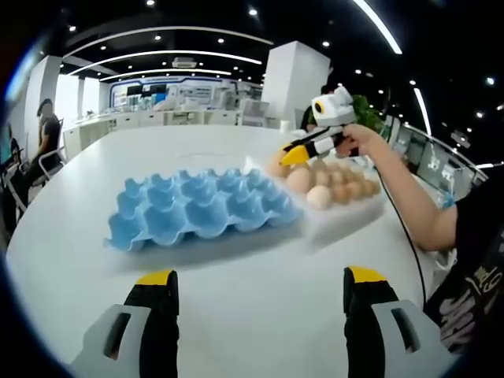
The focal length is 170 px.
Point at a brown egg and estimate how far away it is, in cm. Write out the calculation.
Pixel: (300, 177)
Edges: (287, 180), (311, 180)
Span in pixels = 311 - 287 = 24 px
Actual span ≈ 3.9 cm
Depth = focal length · actual span / span in pixels = 170 · 3.9 / 24 = 27.6 cm
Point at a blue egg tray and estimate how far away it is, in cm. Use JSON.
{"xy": [160, 209], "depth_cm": 16.8}
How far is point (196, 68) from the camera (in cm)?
403.7
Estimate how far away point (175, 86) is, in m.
4.02
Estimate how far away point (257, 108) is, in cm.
283.3
